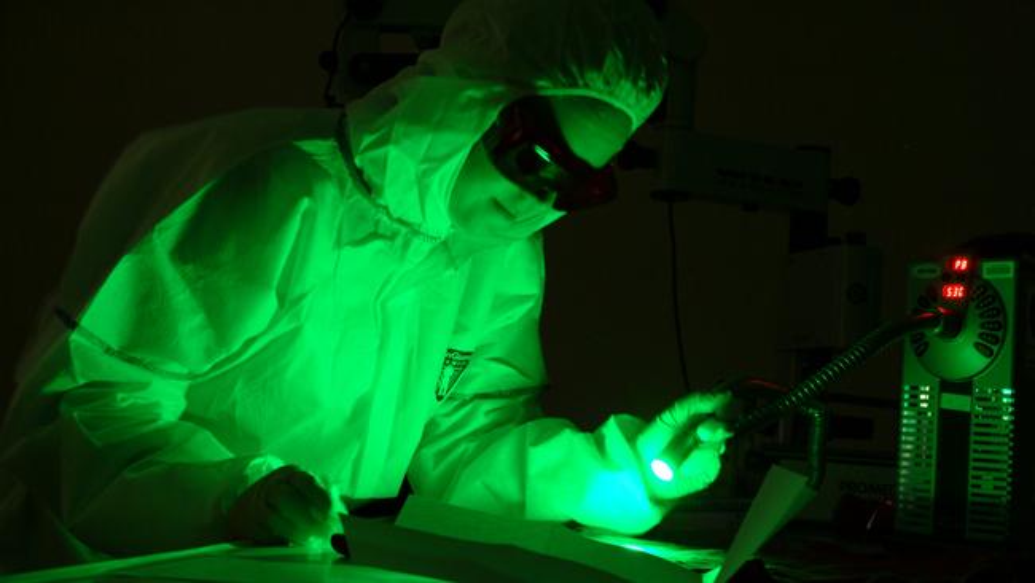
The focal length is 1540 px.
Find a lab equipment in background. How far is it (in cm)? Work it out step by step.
Pixel: (968, 403)
Endpoints: (962, 537), (978, 257)
Apparent span = √((978 - 962)² + (537 - 257)²) = 280 px
Physical span ≈ 40.6 cm
Depth = focal length · physical span / apparent span = 1540 · 40.6 / 280 = 223.3 cm
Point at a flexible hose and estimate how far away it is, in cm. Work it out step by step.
Pixel: (835, 370)
Endpoints: (734, 434), (938, 313)
Apparent span = √((938 - 734)² + (434 - 313)²) = 237 px
Physical span ≈ 34.0 cm
Depth = focal length · physical span / apparent span = 1540 · 34.0 / 237 = 220.9 cm
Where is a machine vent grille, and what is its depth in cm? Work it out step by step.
Pixel: (991, 464)
Endpoints: (986, 539), (994, 389)
Apparent span = √((994 - 986)² + (539 - 389)²) = 150 px
Physical span ≈ 21.4 cm
Depth = focal length · physical span / apparent span = 1540 · 21.4 / 150 = 219.7 cm
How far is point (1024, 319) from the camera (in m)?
2.217
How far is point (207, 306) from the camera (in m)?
2.109
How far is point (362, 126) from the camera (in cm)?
222.2
